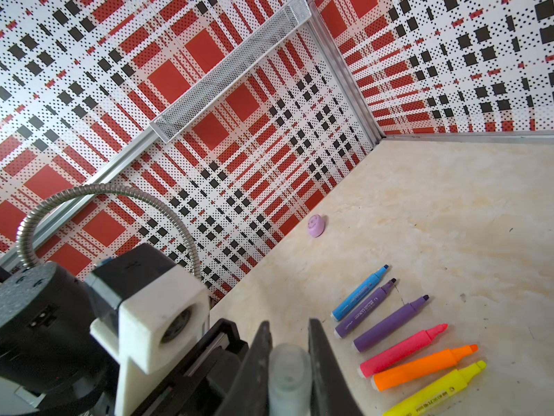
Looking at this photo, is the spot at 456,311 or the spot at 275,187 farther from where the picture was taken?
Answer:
spot at 275,187
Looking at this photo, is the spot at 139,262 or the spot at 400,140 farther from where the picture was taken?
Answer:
spot at 400,140
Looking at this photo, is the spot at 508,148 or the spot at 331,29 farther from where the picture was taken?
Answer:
spot at 331,29
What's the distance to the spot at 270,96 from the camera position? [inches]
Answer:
25.8
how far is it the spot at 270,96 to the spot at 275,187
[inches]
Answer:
9.6
